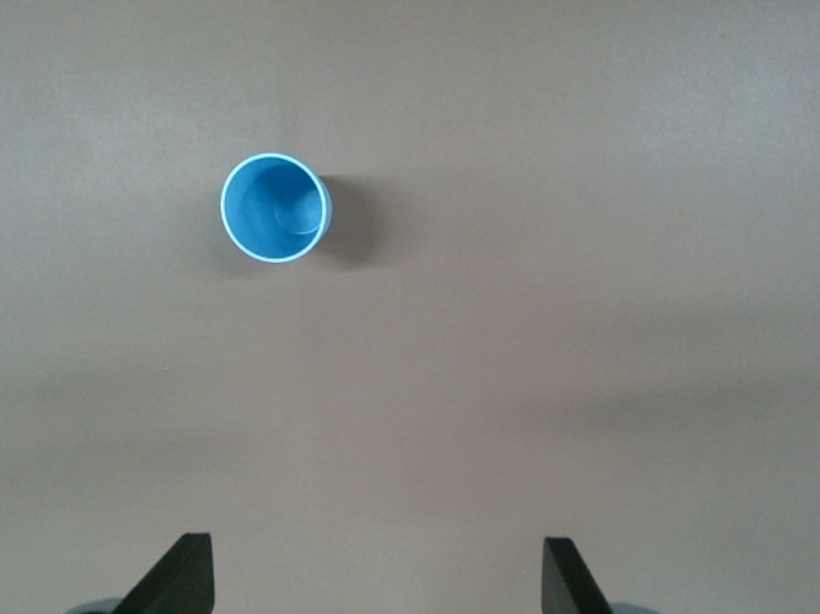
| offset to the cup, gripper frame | 116 millimeters left; 145 millimeters up; 365 millimeters forward. |
